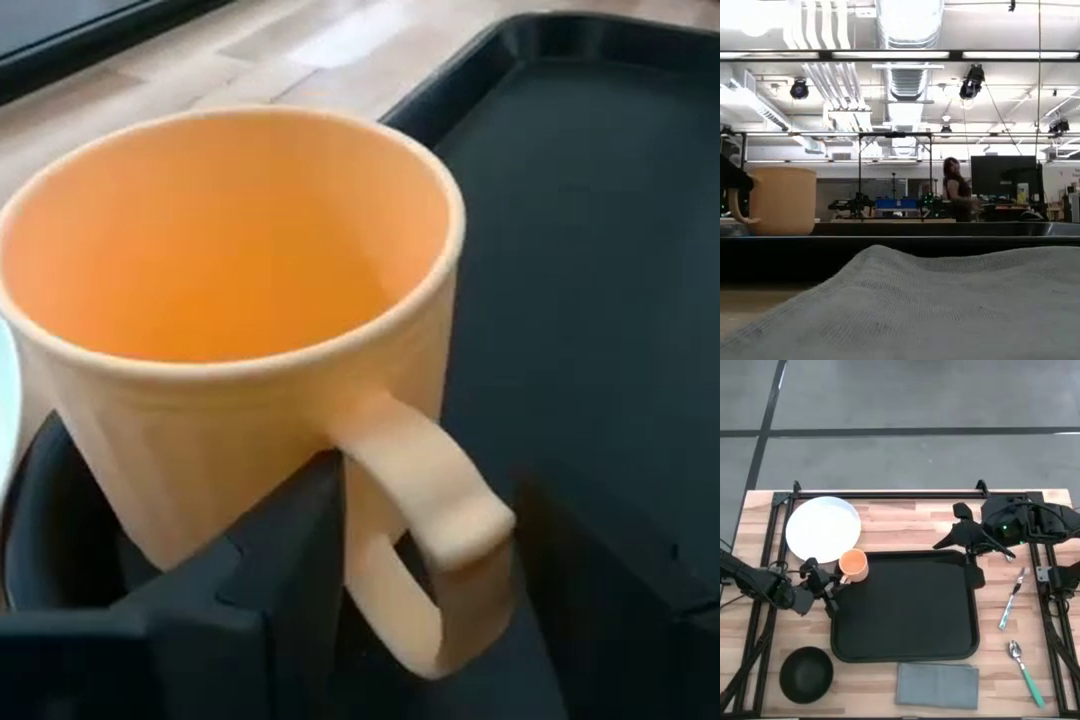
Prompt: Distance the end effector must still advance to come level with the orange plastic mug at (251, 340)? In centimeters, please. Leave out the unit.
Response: 7.2

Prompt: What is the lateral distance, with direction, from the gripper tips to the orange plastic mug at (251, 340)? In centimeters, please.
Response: left 4.3

